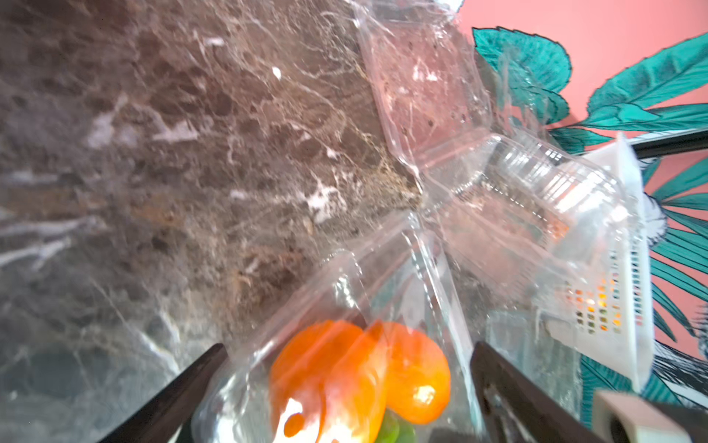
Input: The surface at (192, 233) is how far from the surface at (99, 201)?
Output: roughly 3.9 cm
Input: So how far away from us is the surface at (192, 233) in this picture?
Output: roughly 13.2 cm
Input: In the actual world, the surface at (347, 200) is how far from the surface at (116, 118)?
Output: roughly 13.7 cm
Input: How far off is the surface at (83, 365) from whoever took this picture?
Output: roughly 10.6 cm
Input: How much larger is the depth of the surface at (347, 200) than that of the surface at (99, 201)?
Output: roughly 8.2 cm
